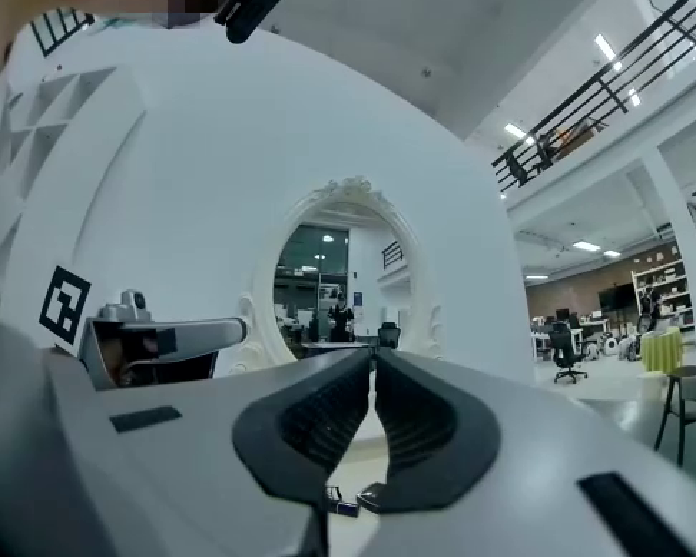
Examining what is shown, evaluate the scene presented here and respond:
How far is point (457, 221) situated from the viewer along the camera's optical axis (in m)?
0.810

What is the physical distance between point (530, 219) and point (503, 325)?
8.441 ft

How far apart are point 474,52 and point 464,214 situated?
13.448 feet

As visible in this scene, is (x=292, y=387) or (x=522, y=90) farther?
(x=522, y=90)

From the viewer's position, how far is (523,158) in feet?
7.803

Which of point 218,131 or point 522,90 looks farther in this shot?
point 522,90

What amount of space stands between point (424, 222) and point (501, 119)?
4.691 metres

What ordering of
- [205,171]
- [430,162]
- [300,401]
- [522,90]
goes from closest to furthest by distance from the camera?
[300,401], [205,171], [430,162], [522,90]

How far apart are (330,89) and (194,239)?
0.894 m

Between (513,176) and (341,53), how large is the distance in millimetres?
3759

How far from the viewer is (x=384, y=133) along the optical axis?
2.683 ft

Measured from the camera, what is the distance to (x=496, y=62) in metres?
2.055

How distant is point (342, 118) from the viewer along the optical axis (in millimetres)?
780

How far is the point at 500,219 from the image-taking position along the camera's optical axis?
0.929 meters

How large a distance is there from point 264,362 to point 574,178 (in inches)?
127.20

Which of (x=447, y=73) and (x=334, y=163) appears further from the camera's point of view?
(x=447, y=73)

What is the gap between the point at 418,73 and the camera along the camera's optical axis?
9.350ft

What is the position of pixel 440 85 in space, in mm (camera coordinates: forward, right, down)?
(2963, 1712, -3769)

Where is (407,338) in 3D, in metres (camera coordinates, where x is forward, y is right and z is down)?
(0.674, 0.185, 0.196)

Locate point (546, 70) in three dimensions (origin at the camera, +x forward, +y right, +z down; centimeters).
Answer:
(165.7, 326.4, -343.3)

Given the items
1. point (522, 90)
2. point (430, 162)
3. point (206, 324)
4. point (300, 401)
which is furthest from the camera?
point (522, 90)

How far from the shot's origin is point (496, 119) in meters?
3.061

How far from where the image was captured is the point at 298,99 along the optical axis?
2.430ft
